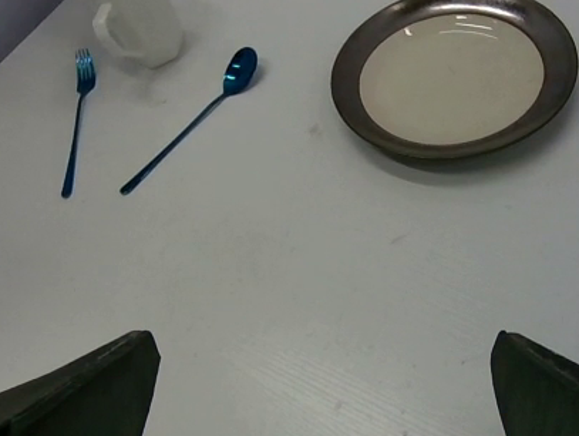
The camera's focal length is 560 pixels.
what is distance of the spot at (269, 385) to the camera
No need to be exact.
~0.43 m

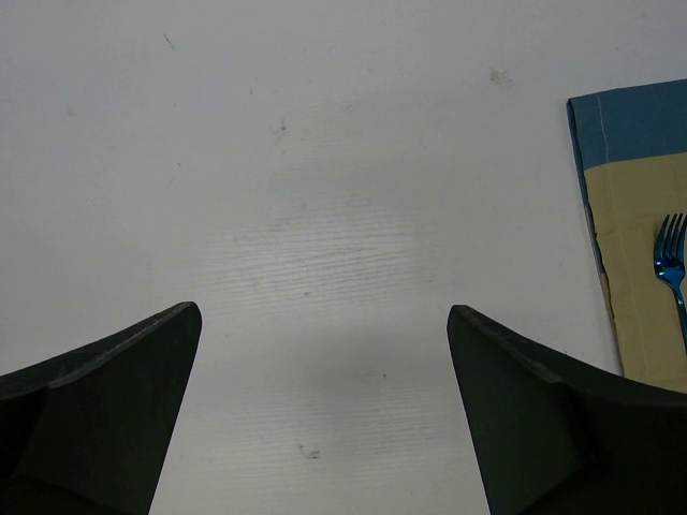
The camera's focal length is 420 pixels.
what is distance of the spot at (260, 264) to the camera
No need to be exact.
~0.35 m

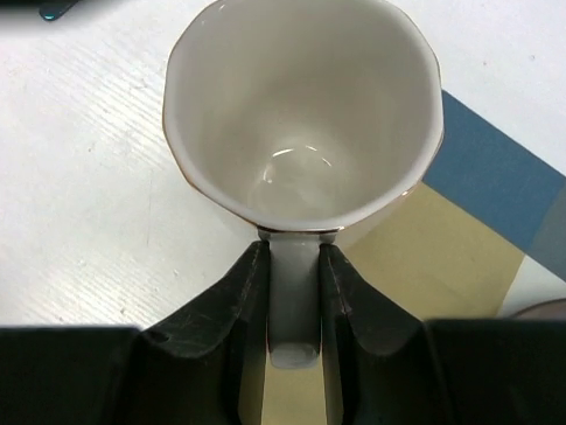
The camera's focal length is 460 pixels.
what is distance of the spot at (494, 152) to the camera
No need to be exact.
~0.31 m

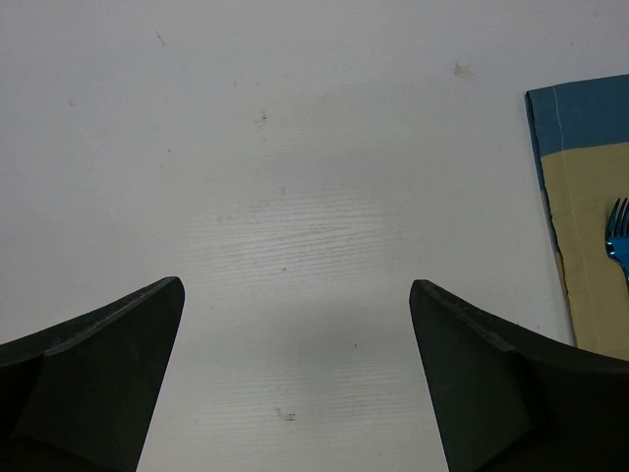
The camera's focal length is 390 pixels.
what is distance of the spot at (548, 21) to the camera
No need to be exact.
~0.36 m

